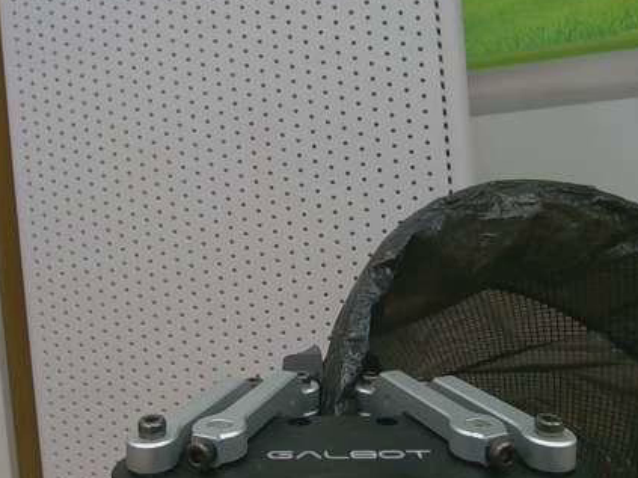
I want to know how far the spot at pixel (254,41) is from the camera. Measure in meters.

~0.634 meters.

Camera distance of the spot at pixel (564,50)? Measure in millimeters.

~1052 millimeters.

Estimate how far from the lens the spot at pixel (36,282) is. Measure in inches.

~28.0 inches.

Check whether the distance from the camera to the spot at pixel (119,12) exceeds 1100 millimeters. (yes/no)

No.

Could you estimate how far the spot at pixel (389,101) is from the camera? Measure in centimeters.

~61.0 centimeters.

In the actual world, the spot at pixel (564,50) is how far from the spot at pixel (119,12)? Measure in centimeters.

~77.0 centimeters.

